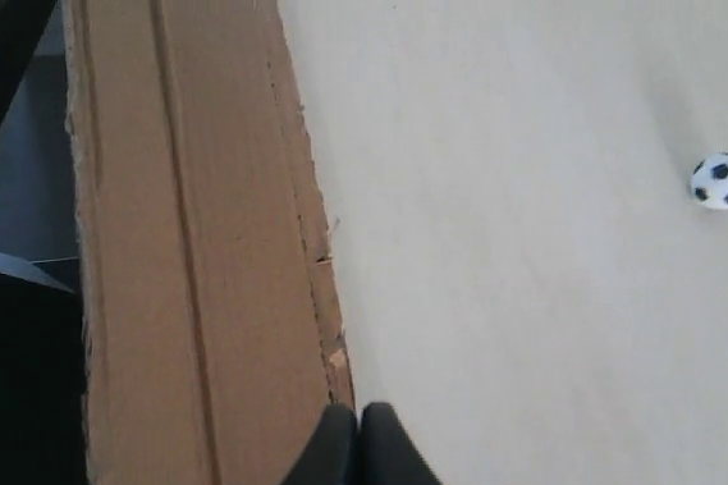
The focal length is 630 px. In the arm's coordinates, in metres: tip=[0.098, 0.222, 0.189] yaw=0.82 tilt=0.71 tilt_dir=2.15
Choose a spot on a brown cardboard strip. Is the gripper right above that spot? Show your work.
Brown cardboard strip: pixel (195, 294)
Going straight down, the gripper lands at: (272, 478)
Offset right in the picture ≈ -0.044 m
Offset up in the picture ≈ 0.085 m
Picture right, in the arm's axes = (cos(yaw), sin(yaw)) = (cos(0.82), sin(0.82)) = (0.682, 0.731)
Picture up, in the arm's axes = (-sin(yaw), cos(yaw)) = (-0.731, 0.682)
Move = offset right · picture right + offset up · picture up = -0.044 · (0.682, 0.731) + 0.085 · (-0.731, 0.682) = (-0.092, 0.026) m
Target = tip + move = (0.098, 0.222) + (-0.092, 0.026) = (0.006, 0.248) m
Length of the move = √((-0.092)² + 0.026²) = 0.096 m
Lined up (within 0.02 m)? 0.096 ≥ 0.02, so no
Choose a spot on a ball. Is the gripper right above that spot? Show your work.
Ball: pixel (724, 179)
Going straight down, the gripper lands at: (272, 478)
Offset right in the picture ≈ 0.291 m
Offset up in the picture ≈ 0.197 m
Picture right, in the arm's axes = (cos(yaw), sin(yaw)) = (cos(0.82), sin(0.82)) = (0.682, 0.731)
Picture up, in the arm's axes = (-sin(yaw), cos(yaw)) = (-0.731, 0.682)
Move = offset right · picture right + offset up · picture up = 0.291 · (0.682, 0.731) + 0.197 · (-0.731, 0.682) = (0.054, 0.347) m
Target = tip + move = (0.098, 0.222) + (0.054, 0.347) = (0.152, 0.569) m
Length of the move = √(0.054² + 0.347²) = 0.351 m
Lined up (within 0.02 m)? 0.351 ≥ 0.02, so no
